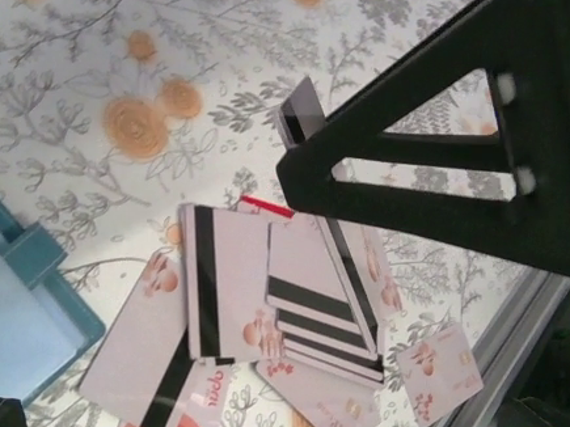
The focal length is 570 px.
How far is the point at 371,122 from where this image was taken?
0.470 feet

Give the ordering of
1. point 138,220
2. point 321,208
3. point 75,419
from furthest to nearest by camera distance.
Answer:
point 138,220 → point 75,419 → point 321,208

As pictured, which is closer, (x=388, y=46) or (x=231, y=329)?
(x=231, y=329)

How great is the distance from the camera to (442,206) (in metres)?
0.144

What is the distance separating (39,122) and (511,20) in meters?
0.242

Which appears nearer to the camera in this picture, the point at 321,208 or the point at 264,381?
the point at 321,208

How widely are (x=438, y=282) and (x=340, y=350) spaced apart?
130 mm

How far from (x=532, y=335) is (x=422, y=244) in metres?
0.144

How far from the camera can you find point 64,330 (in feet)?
0.808

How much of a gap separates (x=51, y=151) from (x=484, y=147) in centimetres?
20.7

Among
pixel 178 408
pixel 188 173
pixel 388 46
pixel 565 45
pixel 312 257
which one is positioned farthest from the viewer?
pixel 388 46

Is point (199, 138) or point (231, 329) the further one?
point (199, 138)

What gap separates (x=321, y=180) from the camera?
15.6 cm

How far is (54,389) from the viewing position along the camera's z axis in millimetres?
251

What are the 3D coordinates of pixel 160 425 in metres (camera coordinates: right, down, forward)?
(-0.062, 0.105, 0.276)

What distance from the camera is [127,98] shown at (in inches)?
12.77

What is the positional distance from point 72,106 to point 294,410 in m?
0.212

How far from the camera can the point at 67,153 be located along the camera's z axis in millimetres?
291

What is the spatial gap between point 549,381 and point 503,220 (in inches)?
16.16

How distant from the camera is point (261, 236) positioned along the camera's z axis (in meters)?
0.349

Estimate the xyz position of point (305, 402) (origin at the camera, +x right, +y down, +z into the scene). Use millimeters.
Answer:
(12, 112, 334)

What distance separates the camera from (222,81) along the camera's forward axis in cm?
37.5

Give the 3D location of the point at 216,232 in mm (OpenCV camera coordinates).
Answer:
(-40, 11, 329)
